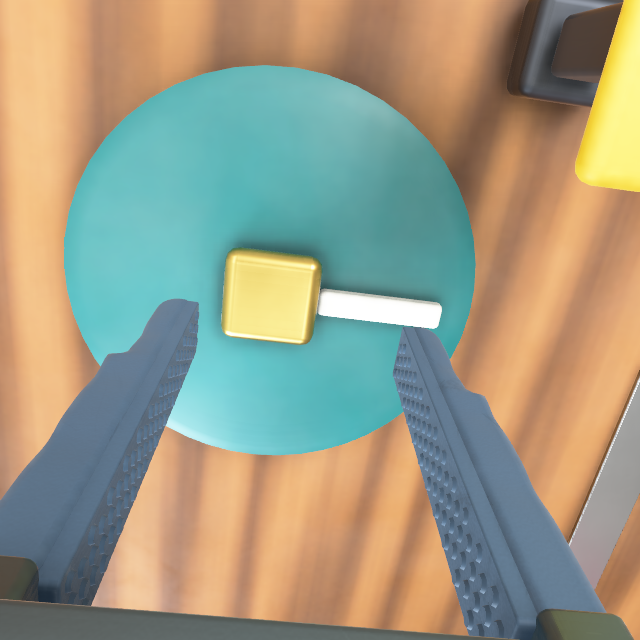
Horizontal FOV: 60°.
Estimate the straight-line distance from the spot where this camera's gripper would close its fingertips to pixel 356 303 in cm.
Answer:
4.7

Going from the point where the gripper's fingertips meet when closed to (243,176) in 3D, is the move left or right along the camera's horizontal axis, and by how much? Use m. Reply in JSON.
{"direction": "left", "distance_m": 0.021}

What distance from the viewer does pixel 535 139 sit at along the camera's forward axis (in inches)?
9.05

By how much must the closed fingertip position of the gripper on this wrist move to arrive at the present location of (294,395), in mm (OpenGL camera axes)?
(-4, -26, -63)

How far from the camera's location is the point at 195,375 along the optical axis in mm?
226

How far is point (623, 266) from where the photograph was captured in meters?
0.253

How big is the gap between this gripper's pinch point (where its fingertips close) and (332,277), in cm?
4.9

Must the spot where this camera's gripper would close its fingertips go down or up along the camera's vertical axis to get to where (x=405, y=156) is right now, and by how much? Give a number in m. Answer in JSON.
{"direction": "up", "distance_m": 0.063}

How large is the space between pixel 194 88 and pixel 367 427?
15.1 centimetres

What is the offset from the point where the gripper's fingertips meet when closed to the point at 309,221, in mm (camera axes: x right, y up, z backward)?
(3, 42, -33)

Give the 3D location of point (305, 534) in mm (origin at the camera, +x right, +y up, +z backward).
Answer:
(-8, -123, -315)

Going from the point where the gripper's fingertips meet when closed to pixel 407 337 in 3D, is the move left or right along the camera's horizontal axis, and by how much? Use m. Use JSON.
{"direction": "right", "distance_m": 0.032}

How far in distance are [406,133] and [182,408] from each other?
0.464 feet

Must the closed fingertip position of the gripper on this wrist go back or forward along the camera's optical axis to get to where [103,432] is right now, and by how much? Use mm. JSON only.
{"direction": "back", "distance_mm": 69}

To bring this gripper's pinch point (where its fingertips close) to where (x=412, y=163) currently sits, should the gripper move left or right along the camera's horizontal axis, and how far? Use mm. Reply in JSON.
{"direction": "right", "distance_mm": 39}

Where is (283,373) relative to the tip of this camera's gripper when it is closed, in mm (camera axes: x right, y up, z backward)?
(-9, -16, -59)

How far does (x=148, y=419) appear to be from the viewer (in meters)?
0.112

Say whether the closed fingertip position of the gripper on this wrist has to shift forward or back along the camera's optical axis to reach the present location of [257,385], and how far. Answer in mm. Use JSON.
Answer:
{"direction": "forward", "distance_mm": 61}

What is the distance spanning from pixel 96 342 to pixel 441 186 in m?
0.147

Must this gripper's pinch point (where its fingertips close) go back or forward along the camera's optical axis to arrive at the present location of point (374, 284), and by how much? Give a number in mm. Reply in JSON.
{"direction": "forward", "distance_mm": 44}
